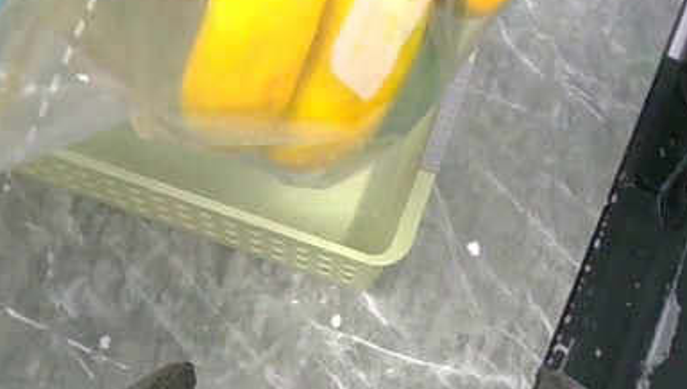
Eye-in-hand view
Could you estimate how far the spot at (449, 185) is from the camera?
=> 0.54 m
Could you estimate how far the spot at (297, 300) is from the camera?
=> 0.50 m
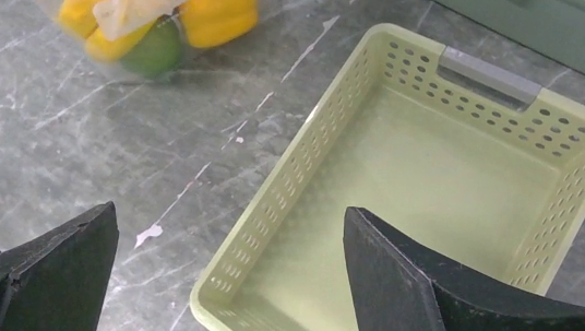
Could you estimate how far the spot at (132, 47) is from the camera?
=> 0.44 m
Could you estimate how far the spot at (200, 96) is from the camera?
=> 0.51 m
